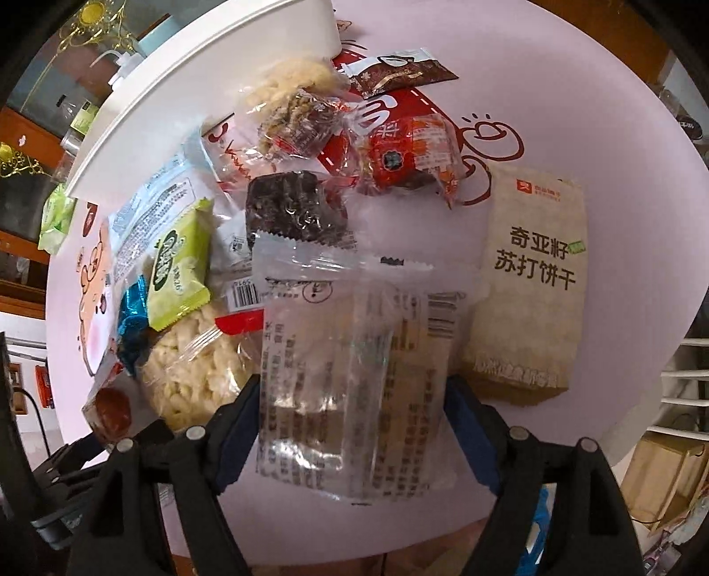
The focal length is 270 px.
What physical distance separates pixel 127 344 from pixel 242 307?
3.86 inches

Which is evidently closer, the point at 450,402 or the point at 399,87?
the point at 450,402

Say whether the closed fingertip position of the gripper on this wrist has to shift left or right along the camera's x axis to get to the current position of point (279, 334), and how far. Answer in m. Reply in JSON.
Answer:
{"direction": "left", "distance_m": 0.028}

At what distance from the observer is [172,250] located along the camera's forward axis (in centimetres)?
12.3

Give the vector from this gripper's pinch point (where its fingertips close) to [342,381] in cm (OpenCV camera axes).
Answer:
(-0.5, -1.1, -4.2)

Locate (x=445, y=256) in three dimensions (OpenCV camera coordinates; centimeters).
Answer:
(4.5, -2.4, 13.0)

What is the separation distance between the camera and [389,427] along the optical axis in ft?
0.282

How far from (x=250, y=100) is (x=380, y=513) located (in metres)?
0.286

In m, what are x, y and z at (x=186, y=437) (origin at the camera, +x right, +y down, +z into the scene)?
(-0.053, 0.042, 0.065)

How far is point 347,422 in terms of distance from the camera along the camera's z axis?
8.6 centimetres

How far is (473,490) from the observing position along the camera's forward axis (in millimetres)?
108

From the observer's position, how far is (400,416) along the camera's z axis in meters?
0.086

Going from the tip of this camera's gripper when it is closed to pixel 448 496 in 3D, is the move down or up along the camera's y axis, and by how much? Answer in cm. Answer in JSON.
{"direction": "down", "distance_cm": 6.4}

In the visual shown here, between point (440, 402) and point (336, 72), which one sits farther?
point (336, 72)

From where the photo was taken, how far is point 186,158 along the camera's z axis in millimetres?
146

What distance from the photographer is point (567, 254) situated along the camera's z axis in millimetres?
102

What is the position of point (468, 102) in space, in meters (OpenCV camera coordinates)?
(0.080, -0.144, 0.140)

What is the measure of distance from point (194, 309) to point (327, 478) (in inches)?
3.76

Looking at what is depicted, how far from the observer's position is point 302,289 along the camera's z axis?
0.316ft

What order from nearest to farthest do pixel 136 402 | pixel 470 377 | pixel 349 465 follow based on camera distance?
1. pixel 349 465
2. pixel 470 377
3. pixel 136 402

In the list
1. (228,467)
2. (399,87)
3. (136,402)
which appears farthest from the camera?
(399,87)

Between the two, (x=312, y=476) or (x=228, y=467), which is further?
(x=312, y=476)

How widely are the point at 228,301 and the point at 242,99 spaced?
0.192 metres

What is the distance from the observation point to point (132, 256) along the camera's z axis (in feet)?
0.480

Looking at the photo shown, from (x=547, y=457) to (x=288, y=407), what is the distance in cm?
9.0

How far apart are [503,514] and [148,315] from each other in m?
0.168

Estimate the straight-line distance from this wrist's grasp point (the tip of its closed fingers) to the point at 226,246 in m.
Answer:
0.098
